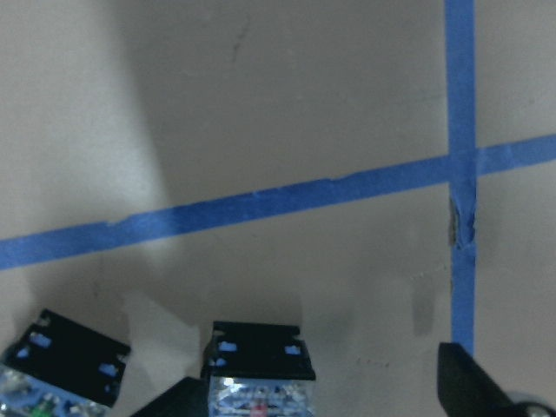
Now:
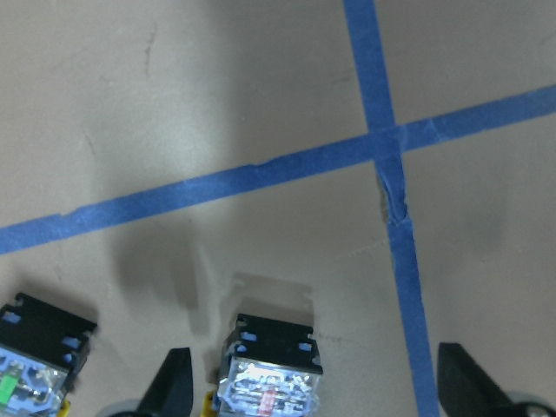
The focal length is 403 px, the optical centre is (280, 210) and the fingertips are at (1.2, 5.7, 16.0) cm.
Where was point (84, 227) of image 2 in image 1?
[134, 237]
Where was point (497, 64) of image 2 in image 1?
out of view
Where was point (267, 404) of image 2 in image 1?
out of view
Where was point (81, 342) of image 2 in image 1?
[118, 370]
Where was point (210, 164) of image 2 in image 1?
[285, 176]
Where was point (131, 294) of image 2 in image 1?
[176, 313]
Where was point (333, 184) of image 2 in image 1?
[406, 204]
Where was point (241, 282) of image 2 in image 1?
[301, 301]
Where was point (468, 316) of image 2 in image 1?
[513, 342]
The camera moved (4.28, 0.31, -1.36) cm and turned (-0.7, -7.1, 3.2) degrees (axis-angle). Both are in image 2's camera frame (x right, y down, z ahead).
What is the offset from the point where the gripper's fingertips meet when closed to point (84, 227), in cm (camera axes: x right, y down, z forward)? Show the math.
In image 1: (134, 237)
Lens distortion: small
With the camera's turn undone = (134, 237) rotated by (0.7, 7.1, -3.2) degrees = (190, 238)
Disparity in x = 190 - 84 = 106 px
Pixels from centre = 190 - 280 = -90 px
Depth = (focal length * move right - pixels from centre * move ahead) / disparity = (403 * 4.28 - (-90) * (-1.36)) / 106 = (1724.84 - 122.4) / 106 = 1602.44 / 106 = 15.1 cm
Right of the camera = (x - centre x) * depth / focal length = (84 - 280) * 15.1 / 403 = -7.3 cm
Down from the camera = (y - centre y) * depth / focal length = (227 - 210) * 15.1 / 403 = 0.6 cm
From the fingertips = (right, down, depth) - fingertips = (-7.3, 0.6, 15.1) - (1.2, 5.7, 16.0) = (-8.5, -5.1, -0.9) cm
Is that point where the fingertips would close? no
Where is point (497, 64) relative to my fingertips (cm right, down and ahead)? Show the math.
In image 1: out of view, so can't triangulate
Depth by eye ≈ 14.0 cm
Right of the camera = (x - centre x) * depth / focal length = (497 - 280) * 14.0 / 403 = 7.5 cm
Down from the camera = (y - centre y) * depth / focal length = (64 - 210) * 14.0 / 403 = -5.1 cm
From the fingertips = (right, down, depth) - fingertips = (7.5, -5.1, 14.0) - (1.2, 5.7, 16.0) = (6.3, -10.8, -2.0) cm
Is that point where the fingertips would close? no
